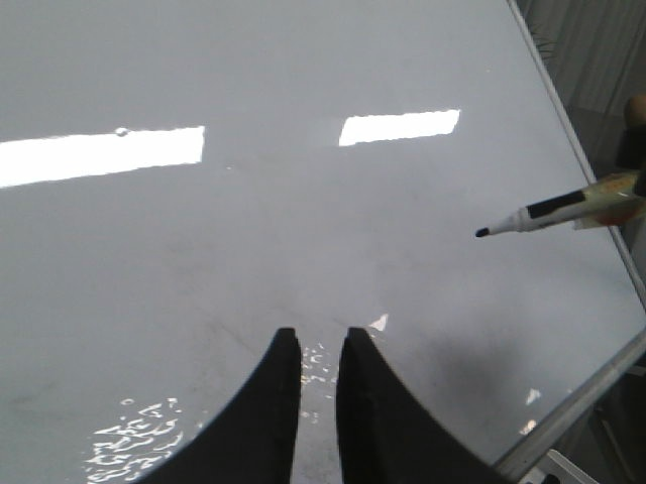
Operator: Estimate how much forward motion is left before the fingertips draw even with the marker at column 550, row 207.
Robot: Still 0.157 metres.
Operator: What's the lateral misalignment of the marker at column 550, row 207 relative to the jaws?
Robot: Estimate: 0.125 metres right.
